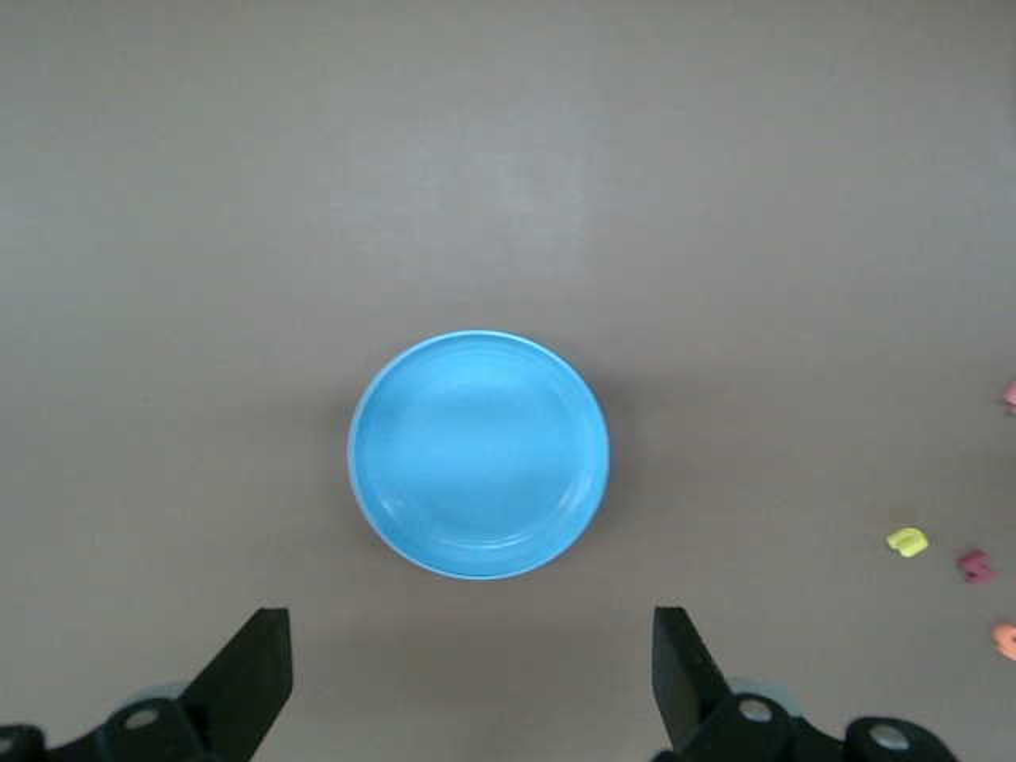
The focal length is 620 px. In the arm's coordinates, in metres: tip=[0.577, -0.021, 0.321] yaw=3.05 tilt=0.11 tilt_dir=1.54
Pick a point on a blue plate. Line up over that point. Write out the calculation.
Blue plate: at (481, 451)
Going straight down, the gripper lands at: (497, 385)
Gap right in the image ≈ -0.013 m
Gap up in the image ≈ -0.053 m
Image right, in the arm's axes = (cos(yaw), sin(yaw)) = (cos(3.05), sin(3.05)) = (-0.996, 0.091)
Image up, in the arm's axes = (-sin(yaw), cos(yaw)) = (-0.091, -0.996)
Move = gap right × image right + gap up × image up = -0.013 × (-0.996, 0.091) + (-0.053) × (-0.091, -0.996) = (0.018, 0.052) m
Goal = tip + move = (0.577, -0.021) + (0.018, 0.052) = (0.595, 0.031) m
Length of the move = √(0.018² + 0.052²) = 0.055 m
Lined up already (within 0.02 m)? 0.055 ≥ 0.02, so no
